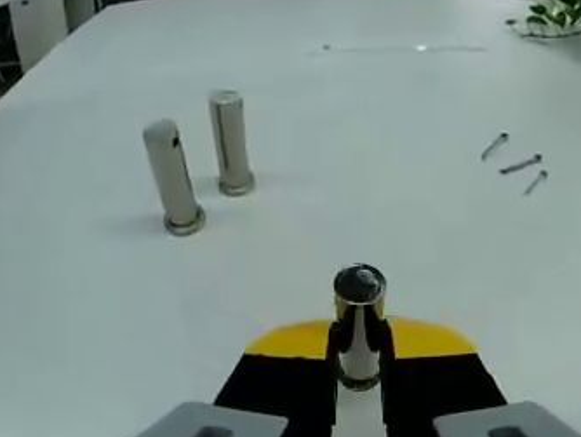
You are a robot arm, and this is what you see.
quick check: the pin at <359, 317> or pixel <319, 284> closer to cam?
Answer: Going with the pin at <359, 317>.
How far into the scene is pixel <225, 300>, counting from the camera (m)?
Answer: Its depth is about 0.180 metres.
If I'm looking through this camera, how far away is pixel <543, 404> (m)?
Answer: It's about 0.122 metres away.
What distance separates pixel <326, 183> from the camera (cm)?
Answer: Looks like 24.2 centimetres.
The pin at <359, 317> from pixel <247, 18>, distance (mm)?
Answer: Roughly 611 millimetres.
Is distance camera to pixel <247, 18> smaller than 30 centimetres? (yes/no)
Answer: No.
